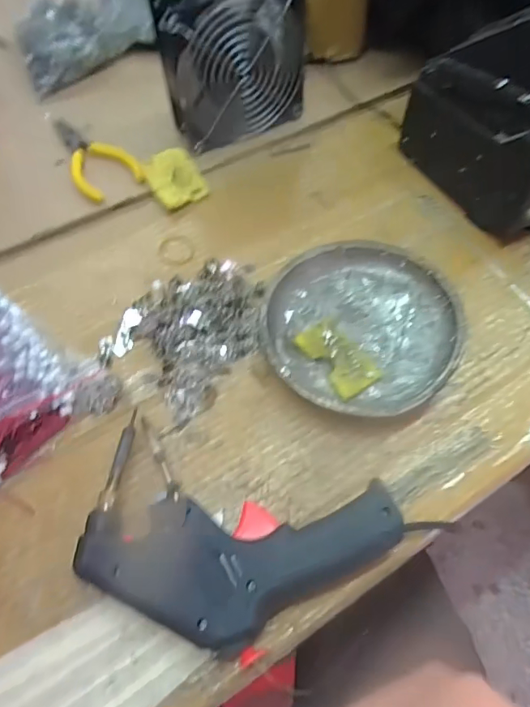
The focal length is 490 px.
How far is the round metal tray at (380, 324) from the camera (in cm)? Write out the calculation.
Opposite edges: (259, 329), (464, 329)
Physical size ~ 15.3 cm
Apparent size = 464 - 259 = 205 px
Depth = focal length * physical size / apparent size = 490 * 15.3 / 205 = 36.6 cm
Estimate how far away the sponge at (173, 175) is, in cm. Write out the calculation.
Opposite edges: (160, 152), (188, 204)
Physical size ~ 5.3 cm
Apparent size = sqrt((188 - 160)**2 + (204 - 152)**2) = 59 px
Depth = focal length * physical size / apparent size = 490 * 5.3 / 59 = 44.0 cm
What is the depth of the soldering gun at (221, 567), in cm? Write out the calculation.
Opposite edges: (114, 457), (401, 539)
Physical size ~ 18.0 cm
Apparent size = sqrt((401 - 114)**2 + (539 - 457)**2) = 298 px
Depth = focal length * physical size / apparent size = 490 * 18.0 / 298 = 29.6 cm
